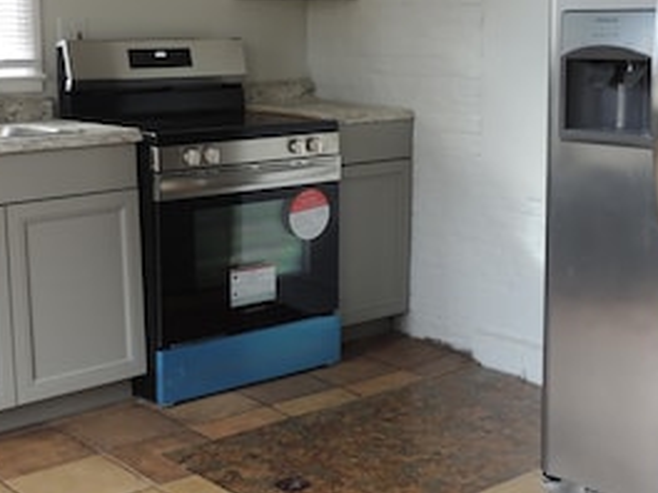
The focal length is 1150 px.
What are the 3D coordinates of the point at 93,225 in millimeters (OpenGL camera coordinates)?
(-736, 69, -3630)

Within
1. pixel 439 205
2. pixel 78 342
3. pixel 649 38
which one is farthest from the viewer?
pixel 439 205

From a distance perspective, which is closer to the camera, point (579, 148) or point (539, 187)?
point (579, 148)

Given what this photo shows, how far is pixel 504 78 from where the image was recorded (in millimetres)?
4014

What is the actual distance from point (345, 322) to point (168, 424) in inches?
36.5

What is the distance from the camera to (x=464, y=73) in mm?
4156

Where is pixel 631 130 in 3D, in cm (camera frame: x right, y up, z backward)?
(73, 28, -274)

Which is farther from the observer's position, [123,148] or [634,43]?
[123,148]

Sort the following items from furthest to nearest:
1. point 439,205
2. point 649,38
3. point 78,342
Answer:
point 439,205 → point 78,342 → point 649,38

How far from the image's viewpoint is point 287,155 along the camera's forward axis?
398 centimetres

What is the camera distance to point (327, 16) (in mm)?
4710

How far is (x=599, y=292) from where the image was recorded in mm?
2850

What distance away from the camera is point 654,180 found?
8.75 feet

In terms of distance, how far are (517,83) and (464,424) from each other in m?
1.20

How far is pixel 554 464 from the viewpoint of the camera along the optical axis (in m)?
3.06

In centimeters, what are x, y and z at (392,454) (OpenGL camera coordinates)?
(19, -61, -341)

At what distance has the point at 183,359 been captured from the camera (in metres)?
3.82

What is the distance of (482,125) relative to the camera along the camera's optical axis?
4127mm

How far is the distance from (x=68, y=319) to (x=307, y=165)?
3.24 feet

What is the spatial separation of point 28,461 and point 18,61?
1433 millimetres

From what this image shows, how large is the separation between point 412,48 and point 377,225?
69cm

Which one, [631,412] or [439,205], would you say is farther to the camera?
[439,205]

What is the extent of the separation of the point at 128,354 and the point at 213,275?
0.38 metres
